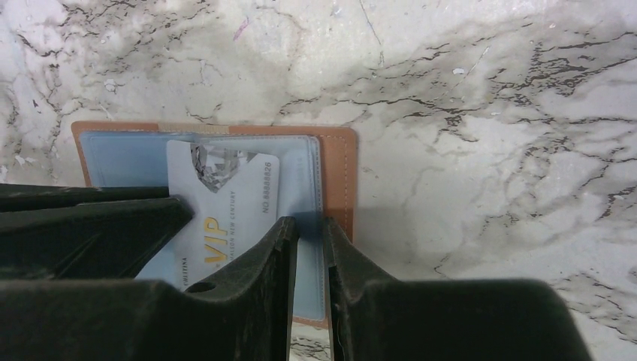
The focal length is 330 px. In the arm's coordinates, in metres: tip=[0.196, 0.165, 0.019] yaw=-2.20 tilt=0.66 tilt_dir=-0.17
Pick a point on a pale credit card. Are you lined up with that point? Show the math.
Pale credit card: at (224, 180)
Going straight down, the gripper lands at: (311, 221)
Offset right in the image ≈ -0.042 m
Offset up in the image ≈ 0.018 m
Image right, in the arm's axes = (cos(yaw), sin(yaw)) = (cos(-2.20), sin(-2.20)) = (-0.589, -0.808)
Image up, in the arm's axes = (-sin(yaw), cos(yaw)) = (0.808, -0.589)
Move = offset right * image right + offset up * image up = -0.042 * (-0.589, -0.808) + 0.018 * (0.808, -0.589) = (0.039, 0.023) m
Target = tip + move = (0.196, 0.165) + (0.039, 0.023) = (0.235, 0.188) m
Distance to move = sqrt(0.039^2 + 0.023^2) = 0.045 m
Lined up (within 0.02 m)? 0.045 >= 0.02, so no
